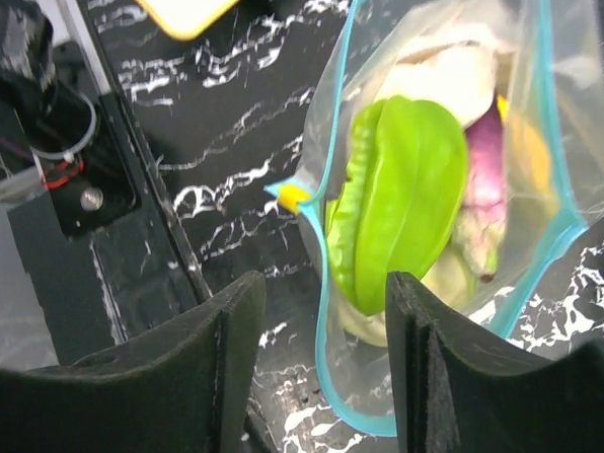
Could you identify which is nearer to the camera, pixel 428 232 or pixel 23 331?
pixel 428 232

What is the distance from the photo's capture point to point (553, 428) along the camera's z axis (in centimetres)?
4.1

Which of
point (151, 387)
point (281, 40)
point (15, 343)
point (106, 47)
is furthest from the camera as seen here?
point (106, 47)

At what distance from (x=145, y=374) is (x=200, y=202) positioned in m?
0.333

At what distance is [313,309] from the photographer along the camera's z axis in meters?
0.346

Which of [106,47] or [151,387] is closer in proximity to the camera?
[151,387]

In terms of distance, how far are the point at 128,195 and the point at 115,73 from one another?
13.1 cm

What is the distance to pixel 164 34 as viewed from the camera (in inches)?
17.53

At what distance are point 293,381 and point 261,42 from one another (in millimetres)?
308

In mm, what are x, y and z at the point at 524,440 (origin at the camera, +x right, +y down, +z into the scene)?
(25, 24, 47)

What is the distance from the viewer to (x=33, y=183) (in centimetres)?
42.2

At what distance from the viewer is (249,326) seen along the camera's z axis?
129 mm

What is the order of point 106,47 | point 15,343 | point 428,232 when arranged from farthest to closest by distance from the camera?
point 106,47 > point 15,343 > point 428,232

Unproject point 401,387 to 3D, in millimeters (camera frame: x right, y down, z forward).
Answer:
(26, 43, 113)

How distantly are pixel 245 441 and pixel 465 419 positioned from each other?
12.14 inches

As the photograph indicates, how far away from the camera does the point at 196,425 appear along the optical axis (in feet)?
0.269

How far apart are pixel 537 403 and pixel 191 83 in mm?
429

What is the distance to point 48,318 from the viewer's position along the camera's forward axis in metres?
0.382

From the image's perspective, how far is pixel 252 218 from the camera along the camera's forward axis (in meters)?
0.375

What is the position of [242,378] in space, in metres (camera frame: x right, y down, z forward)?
(-0.015, 0.041, 0.119)

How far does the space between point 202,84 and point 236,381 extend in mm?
362

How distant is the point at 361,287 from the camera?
0.175 meters
